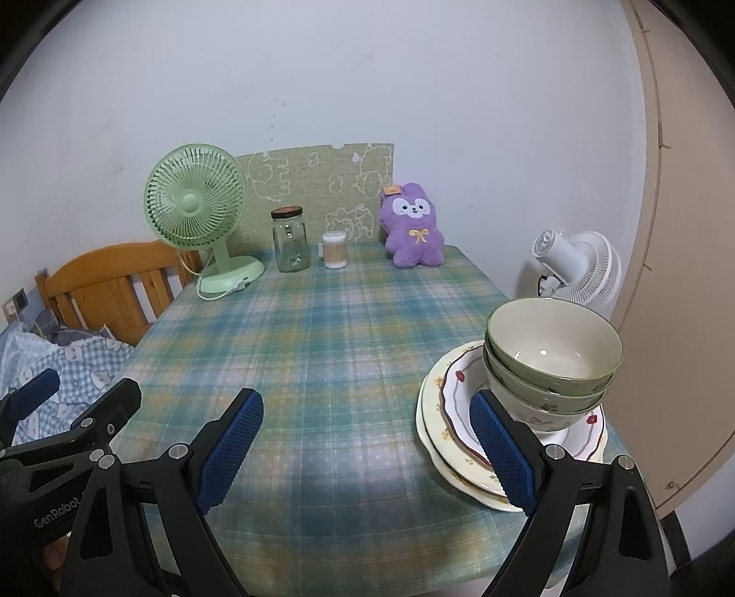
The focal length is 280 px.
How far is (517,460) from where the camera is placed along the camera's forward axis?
68 millimetres

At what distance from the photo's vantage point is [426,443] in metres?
0.223

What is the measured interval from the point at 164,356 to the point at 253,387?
7.63 inches

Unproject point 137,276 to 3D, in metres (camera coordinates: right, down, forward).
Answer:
(-0.734, -0.123, 0.688)

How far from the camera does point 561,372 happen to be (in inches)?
8.19

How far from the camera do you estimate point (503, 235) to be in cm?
76.3

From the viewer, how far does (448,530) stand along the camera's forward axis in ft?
0.584

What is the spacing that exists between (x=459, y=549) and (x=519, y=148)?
0.886 m

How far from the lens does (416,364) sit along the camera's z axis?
0.360m

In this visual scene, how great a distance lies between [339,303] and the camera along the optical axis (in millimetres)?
501

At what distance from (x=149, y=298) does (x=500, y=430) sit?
0.988m

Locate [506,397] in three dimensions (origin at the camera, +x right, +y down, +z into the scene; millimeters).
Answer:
(106, 62, 187)

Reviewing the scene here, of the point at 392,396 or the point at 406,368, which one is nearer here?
the point at 392,396

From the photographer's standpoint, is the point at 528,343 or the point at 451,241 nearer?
the point at 528,343

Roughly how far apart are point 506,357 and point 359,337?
257 mm

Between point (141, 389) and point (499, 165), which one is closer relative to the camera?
point (141, 389)

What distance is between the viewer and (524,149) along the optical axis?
0.620m

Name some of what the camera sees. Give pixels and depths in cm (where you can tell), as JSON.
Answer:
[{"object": "purple plush toy", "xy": [414, 228], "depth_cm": 60.3}, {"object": "cotton swab tub", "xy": [334, 249], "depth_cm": 60.8}, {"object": "white fan", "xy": [579, 267], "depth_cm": 60.4}, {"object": "green fan", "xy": [198, 216], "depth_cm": 43.2}, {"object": "plaid cloth", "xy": [322, 345], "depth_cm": 40.2}, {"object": "glass jar", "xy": [290, 239]}]
